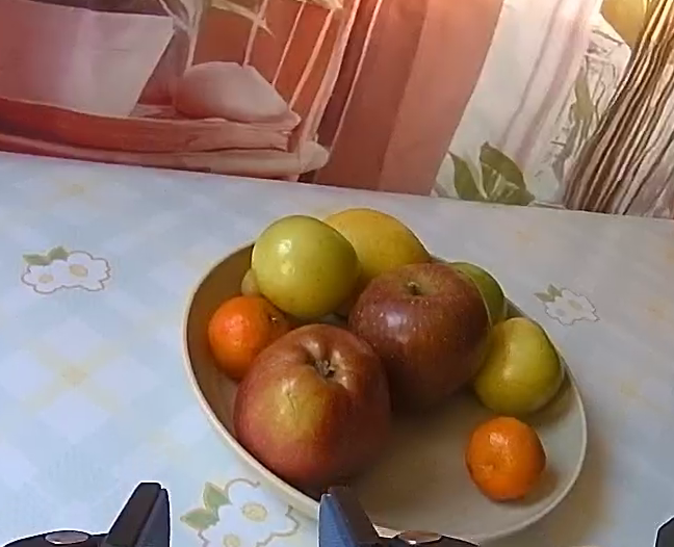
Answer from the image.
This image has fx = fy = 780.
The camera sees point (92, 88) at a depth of 53.7 cm.
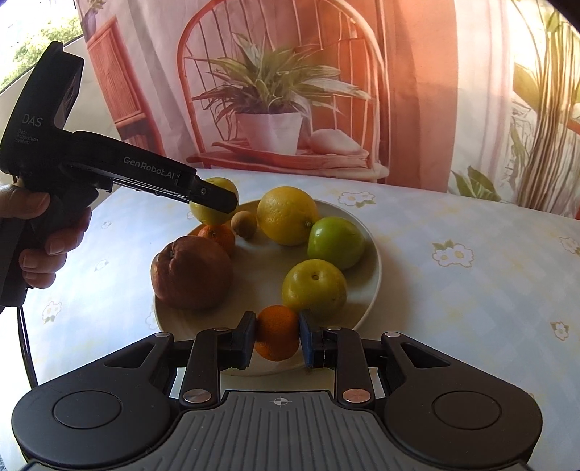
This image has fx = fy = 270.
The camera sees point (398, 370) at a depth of 6.5 cm.
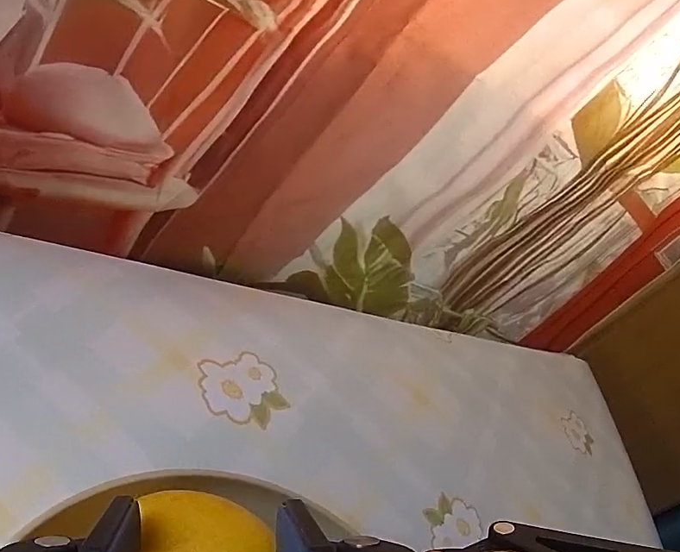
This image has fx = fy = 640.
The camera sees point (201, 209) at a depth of 41.4 cm.
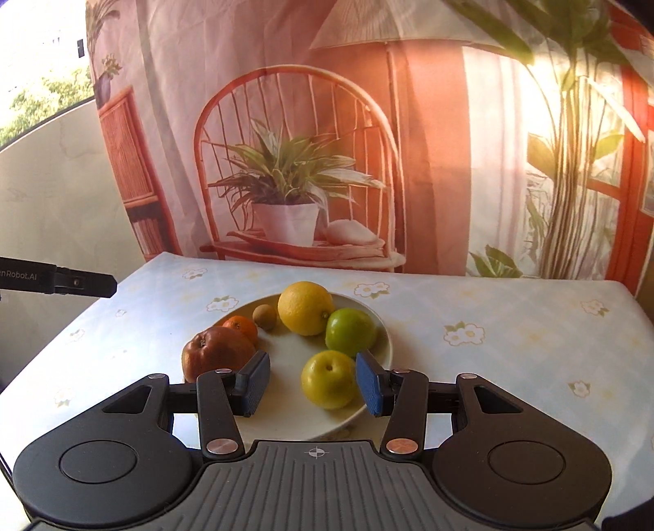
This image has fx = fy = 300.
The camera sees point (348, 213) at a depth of 50.2 cm.
